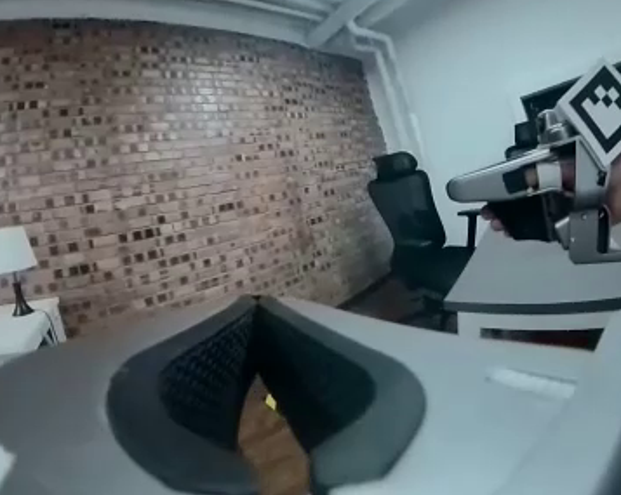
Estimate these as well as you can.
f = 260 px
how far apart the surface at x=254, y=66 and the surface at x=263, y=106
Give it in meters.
It's about 0.349 m.
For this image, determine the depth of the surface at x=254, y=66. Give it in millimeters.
1630 mm, roughly.
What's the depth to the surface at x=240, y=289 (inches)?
Looks like 65.2 in.
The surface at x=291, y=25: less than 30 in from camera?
No
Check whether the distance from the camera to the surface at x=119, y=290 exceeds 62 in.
No
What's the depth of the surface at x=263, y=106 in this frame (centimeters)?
Looks like 169.9 cm.
